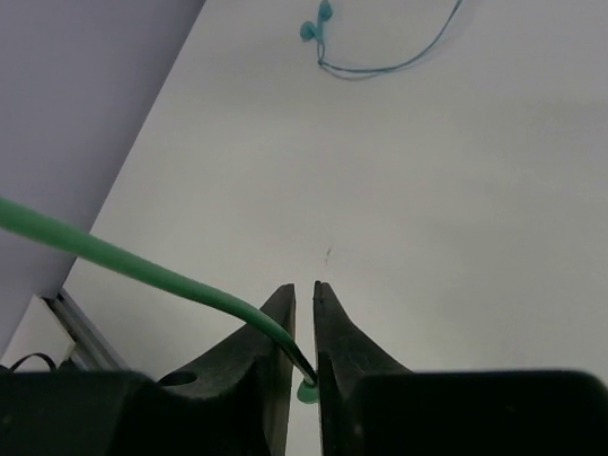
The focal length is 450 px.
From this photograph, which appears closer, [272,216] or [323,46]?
[272,216]

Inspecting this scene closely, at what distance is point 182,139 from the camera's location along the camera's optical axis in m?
0.562

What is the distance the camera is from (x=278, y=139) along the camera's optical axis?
436 mm

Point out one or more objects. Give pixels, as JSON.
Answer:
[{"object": "cable", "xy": [126, 259]}, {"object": "thin cord", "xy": [316, 25]}]

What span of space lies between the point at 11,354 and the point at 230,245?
0.452 meters

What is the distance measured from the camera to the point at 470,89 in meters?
0.311

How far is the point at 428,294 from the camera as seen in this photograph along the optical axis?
27.7 cm

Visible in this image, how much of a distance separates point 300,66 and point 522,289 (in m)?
0.317

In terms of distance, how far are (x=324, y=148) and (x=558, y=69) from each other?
0.185 m

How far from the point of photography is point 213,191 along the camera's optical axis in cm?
47.6

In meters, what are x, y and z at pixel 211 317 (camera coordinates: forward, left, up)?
(0.406, 0.084, -0.082)

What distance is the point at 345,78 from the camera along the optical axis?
0.403 meters

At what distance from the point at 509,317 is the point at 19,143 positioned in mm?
656

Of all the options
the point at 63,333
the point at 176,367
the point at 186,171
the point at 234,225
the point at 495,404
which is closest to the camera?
the point at 495,404

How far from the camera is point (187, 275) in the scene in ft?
1.486

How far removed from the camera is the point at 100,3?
648mm

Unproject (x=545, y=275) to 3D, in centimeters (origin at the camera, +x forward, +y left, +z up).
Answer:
(23.6, -13.2, -2.6)

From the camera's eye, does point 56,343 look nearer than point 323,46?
No
